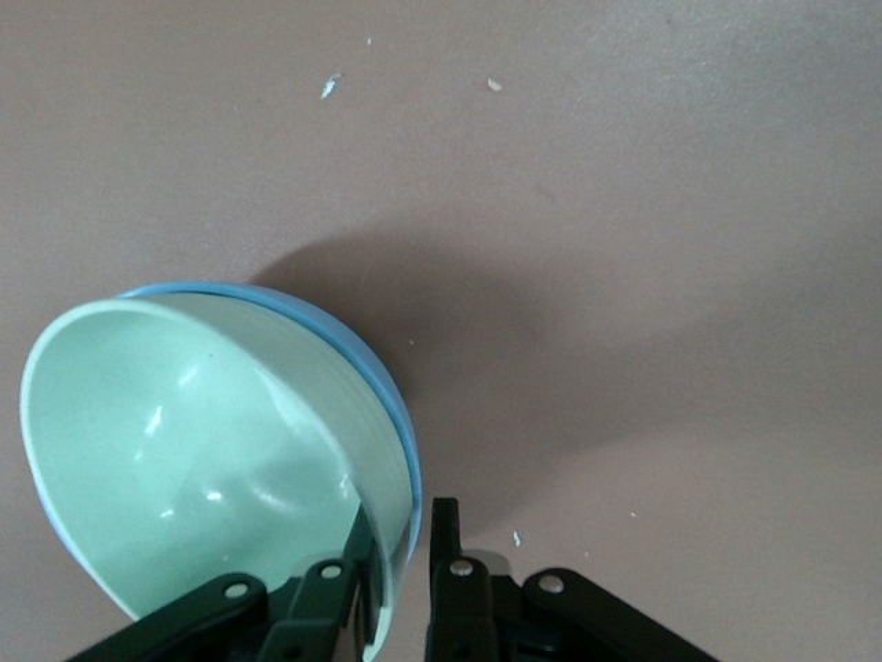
the move, not forward, that aims the claw at the green bowl at pixel 195,457 (m)? Just the number. Use signs: + is right and up.
(-0.083, +0.008)

depth from camera for the green bowl at pixel 195,457
(in m) Just the number.
0.201

